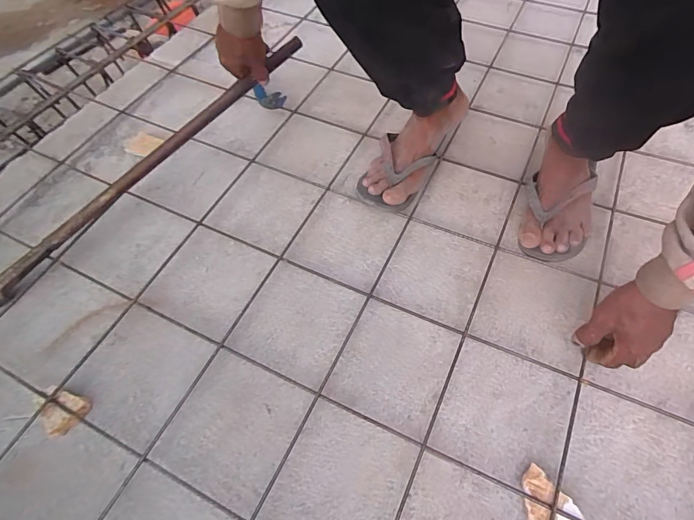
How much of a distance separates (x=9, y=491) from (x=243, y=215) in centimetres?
45.4

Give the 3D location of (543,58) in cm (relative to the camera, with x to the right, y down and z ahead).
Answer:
(44.1, -45.1, 84.9)

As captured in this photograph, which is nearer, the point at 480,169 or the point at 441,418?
the point at 441,418

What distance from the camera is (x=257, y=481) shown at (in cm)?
47.9

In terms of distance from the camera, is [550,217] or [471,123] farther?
[471,123]

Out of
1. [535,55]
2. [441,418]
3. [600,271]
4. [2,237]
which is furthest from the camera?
[535,55]

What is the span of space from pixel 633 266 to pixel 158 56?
3.536ft

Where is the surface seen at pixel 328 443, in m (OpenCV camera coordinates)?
(-0.020, 0.225, 0.490)

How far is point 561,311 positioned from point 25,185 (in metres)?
0.942

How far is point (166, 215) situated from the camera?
70.7 centimetres

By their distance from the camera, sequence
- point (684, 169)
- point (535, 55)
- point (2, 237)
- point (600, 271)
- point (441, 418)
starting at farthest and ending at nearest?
point (535, 55), point (2, 237), point (684, 169), point (600, 271), point (441, 418)

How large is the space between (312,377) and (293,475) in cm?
11.4

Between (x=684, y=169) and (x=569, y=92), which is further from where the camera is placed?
(x=569, y=92)

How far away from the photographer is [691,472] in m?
0.421

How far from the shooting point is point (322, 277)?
606 millimetres

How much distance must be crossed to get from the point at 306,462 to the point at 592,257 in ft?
1.633

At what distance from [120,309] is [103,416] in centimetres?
15.4

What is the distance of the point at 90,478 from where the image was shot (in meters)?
0.511

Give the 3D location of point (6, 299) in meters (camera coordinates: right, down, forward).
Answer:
(-0.496, 0.058, 0.634)

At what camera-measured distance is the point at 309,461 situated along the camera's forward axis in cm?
48.3

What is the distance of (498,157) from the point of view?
0.705 m

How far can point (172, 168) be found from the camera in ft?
2.494

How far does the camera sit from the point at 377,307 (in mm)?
568
